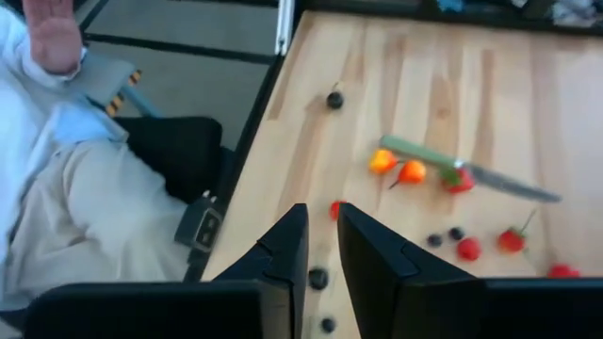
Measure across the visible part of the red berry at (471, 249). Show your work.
True size ≈ 2.4 cm
Opposite edges: (457, 249), (480, 249)
Size in pixels = 480 − 457 = 23 px
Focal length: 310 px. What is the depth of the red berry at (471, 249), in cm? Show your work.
Distance from the camera = focal length × true size / size in pixels = 310 × 2.4 / 23 = 32.3 cm
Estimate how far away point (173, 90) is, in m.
1.60
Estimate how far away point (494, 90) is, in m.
0.44
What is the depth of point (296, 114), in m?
0.45
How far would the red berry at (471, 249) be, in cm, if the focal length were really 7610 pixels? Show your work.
Distance from the camera = focal length × true size / size in pixels = 7610 × 2.4 / 23 = 794.1 cm
